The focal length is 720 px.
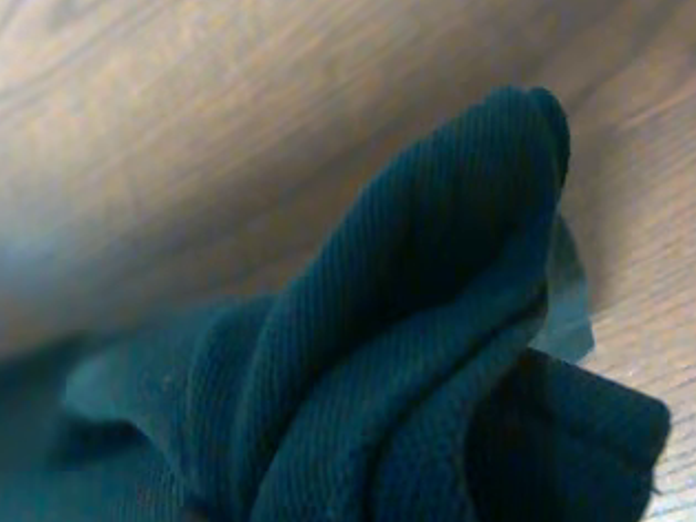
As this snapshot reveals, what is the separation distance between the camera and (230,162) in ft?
1.273

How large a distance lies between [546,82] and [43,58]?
0.333 metres

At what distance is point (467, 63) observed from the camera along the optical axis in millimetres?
336

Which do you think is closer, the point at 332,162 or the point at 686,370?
the point at 686,370

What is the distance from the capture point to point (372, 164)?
0.351 meters

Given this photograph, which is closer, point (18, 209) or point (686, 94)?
point (686, 94)

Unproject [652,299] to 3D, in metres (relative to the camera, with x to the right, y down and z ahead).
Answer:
(0.118, 0.015, 0.295)

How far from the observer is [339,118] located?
0.362 metres

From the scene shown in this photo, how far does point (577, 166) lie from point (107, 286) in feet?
0.884

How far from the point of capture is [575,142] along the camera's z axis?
0.312 m

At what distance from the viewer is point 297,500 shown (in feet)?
0.249

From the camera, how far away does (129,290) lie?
411mm

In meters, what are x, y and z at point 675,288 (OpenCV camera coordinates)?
(0.125, 0.010, 0.292)

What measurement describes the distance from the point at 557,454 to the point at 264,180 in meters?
0.294

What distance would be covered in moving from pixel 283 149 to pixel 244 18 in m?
0.083

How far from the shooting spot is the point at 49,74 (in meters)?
0.460

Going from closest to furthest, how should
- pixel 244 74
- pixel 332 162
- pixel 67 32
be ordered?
1. pixel 332 162
2. pixel 244 74
3. pixel 67 32

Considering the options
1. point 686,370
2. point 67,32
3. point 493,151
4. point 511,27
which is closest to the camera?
point 493,151

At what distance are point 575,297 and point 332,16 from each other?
0.608 feet

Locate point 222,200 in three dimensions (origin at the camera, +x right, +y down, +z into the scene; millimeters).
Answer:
(-70, -33, 389)

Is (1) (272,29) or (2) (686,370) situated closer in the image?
(2) (686,370)

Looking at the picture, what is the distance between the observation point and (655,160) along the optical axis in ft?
0.980
